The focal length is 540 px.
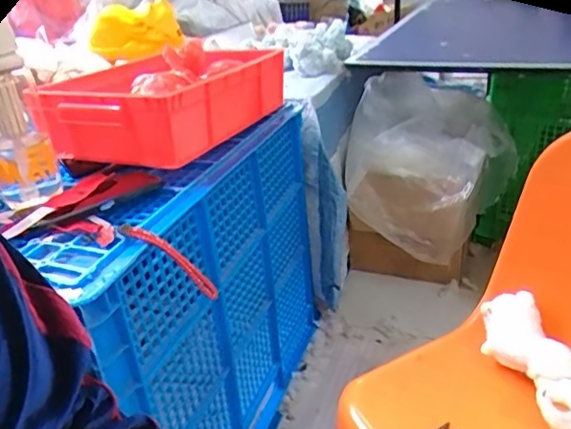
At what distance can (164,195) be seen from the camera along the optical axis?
2.177 ft

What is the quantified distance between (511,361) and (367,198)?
605mm

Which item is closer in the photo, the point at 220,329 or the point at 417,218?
the point at 220,329

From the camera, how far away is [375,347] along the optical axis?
115.2 centimetres

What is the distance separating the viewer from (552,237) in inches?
31.59

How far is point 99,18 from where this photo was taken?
46.17 inches

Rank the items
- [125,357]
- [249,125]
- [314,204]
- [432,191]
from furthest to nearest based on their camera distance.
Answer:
1. [432,191]
2. [314,204]
3. [249,125]
4. [125,357]

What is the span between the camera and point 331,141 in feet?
3.742

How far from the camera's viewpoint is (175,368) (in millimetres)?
656

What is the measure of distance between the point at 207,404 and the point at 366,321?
525 millimetres

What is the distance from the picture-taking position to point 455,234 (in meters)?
1.140

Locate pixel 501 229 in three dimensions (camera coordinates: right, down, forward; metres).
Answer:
(0.547, 0.038, 1.359)

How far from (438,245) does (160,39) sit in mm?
764

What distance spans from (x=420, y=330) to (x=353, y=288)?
17.7 centimetres

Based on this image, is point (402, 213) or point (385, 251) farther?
point (385, 251)

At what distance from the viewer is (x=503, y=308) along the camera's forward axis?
0.652m

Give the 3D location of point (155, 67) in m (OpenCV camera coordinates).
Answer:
(-0.208, -0.235, 0.859)

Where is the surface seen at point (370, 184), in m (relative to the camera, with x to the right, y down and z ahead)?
(0.185, -0.066, 1.170)

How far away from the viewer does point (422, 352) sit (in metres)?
0.675

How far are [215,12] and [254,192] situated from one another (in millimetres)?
1110

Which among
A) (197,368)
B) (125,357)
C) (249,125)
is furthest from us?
(249,125)

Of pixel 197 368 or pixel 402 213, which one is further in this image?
pixel 402 213

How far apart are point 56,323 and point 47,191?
0.406 meters
